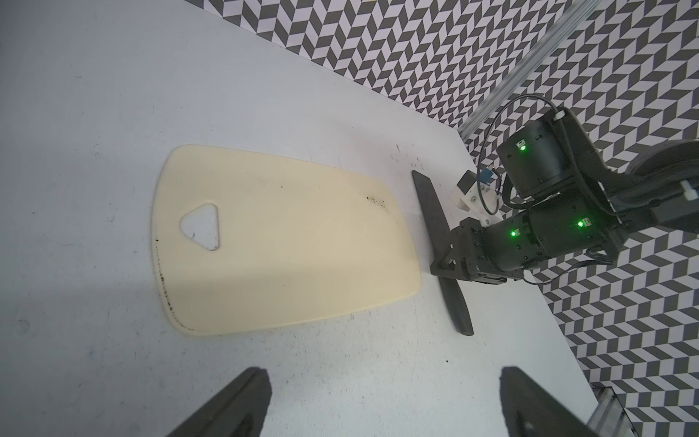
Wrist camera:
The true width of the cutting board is 20.2 centimetres.
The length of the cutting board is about 32.5 centimetres.
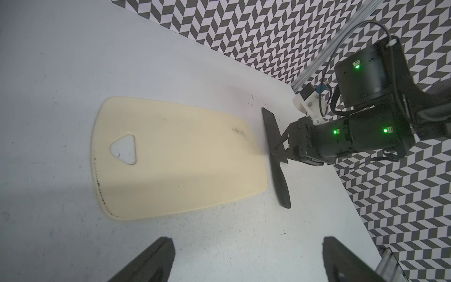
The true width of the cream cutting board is 20.1 centimetres.
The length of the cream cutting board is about 32.2 centimetres.
